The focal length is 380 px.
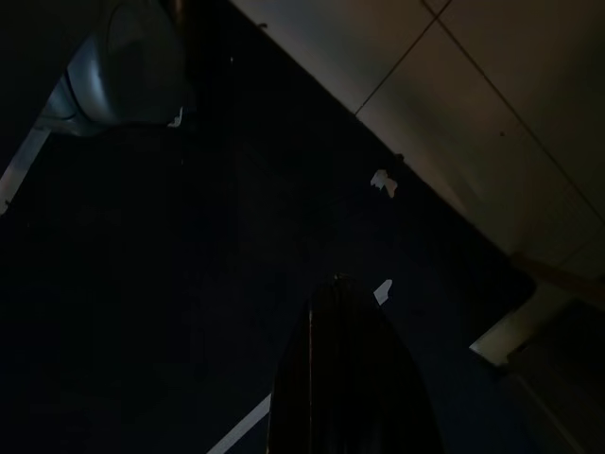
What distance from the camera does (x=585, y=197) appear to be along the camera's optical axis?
677 millimetres

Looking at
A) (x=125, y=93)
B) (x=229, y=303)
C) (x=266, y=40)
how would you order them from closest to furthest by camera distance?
(x=125, y=93) < (x=266, y=40) < (x=229, y=303)

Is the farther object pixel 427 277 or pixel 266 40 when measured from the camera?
pixel 427 277

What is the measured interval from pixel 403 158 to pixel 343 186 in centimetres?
11.0

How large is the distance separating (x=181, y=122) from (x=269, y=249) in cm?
25.4

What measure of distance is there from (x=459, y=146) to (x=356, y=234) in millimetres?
226

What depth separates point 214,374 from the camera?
2.477ft

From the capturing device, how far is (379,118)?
62.1 centimetres

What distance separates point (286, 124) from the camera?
2.026ft

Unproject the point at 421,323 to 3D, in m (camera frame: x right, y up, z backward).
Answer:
(0.229, -0.196, -0.741)

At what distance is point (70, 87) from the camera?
279 millimetres

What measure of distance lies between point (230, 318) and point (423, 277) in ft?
1.199

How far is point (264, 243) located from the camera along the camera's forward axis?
2.197ft

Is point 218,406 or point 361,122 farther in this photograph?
point 218,406

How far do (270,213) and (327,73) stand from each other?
24.3 cm

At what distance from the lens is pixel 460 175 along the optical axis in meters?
0.653

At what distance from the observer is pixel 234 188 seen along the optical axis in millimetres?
640

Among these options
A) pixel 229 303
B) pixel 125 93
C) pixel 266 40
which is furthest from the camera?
pixel 229 303

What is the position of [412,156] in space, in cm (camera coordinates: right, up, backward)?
(18.4, 11.0, -64.1)

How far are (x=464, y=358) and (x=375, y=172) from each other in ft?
1.447

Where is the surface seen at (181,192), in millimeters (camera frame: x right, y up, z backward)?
(-203, 50, -639)

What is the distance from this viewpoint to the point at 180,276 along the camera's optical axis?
26.95 inches
